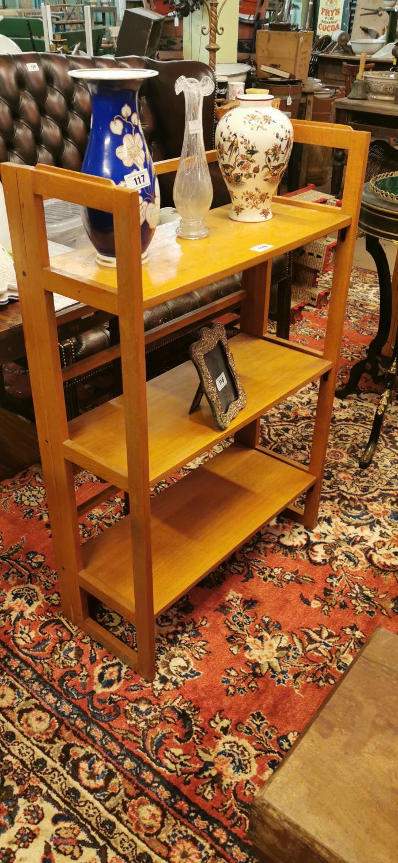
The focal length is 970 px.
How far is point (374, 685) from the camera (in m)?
1.468
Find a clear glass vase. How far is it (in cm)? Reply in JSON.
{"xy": [193, 163], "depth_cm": 178.7}
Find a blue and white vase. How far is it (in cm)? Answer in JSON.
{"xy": [119, 153], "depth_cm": 159.6}
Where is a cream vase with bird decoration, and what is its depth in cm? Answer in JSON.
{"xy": [253, 155], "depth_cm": 184.8}
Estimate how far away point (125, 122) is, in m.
1.599
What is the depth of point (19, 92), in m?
2.712
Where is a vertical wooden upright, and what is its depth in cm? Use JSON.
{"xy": [134, 417], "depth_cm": 160.0}
